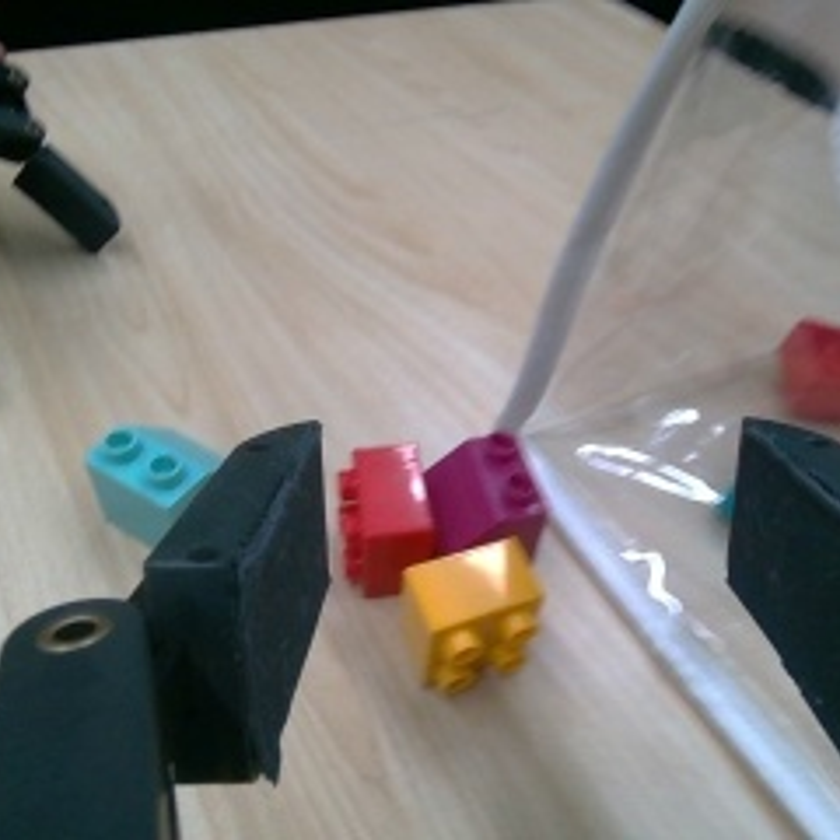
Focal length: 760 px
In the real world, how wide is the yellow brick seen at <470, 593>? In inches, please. 1.4 inches
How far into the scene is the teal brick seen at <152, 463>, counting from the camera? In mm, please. 207 millimetres
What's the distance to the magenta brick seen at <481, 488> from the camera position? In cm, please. 22.1 centimetres
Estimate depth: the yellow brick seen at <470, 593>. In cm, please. 19.3 centimetres
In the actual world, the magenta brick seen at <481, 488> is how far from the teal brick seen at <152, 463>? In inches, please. 3.6 inches
